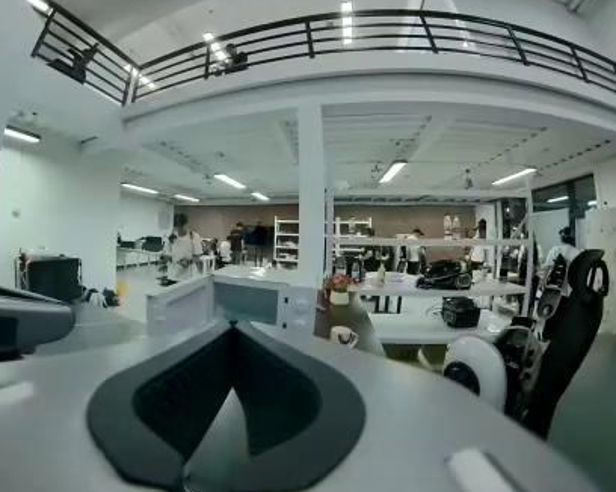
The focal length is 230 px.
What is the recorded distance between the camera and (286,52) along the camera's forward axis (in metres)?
2.001

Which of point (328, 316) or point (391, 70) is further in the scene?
point (391, 70)

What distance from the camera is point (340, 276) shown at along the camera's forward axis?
1388 millimetres

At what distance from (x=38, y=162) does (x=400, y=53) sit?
4.473m

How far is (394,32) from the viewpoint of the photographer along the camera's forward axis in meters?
1.858

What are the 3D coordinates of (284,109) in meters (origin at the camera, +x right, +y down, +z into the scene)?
(-0.152, -1.192, 1.801)

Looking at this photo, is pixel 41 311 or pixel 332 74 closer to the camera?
pixel 41 311

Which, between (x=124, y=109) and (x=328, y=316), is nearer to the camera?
(x=328, y=316)

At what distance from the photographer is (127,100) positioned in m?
2.037

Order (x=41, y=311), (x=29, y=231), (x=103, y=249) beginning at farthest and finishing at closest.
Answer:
1. (x=103, y=249)
2. (x=29, y=231)
3. (x=41, y=311)

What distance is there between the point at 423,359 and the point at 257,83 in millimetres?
3098

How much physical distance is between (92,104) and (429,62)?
3.483 meters

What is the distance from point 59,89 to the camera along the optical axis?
107.7cm

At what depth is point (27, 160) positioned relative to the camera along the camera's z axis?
1385 millimetres

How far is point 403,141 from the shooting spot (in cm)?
312.6

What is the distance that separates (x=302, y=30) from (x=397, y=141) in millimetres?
1950

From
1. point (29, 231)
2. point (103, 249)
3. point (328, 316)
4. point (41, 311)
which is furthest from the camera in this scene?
point (103, 249)

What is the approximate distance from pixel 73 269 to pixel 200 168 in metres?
2.830

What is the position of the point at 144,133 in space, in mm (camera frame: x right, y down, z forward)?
(-1808, -1285, 1942)

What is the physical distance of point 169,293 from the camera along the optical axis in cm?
56.7

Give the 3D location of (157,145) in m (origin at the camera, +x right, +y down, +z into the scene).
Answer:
(-2.180, -1.501, 2.683)

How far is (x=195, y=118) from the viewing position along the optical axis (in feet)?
6.124

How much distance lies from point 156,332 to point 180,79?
10.047 feet
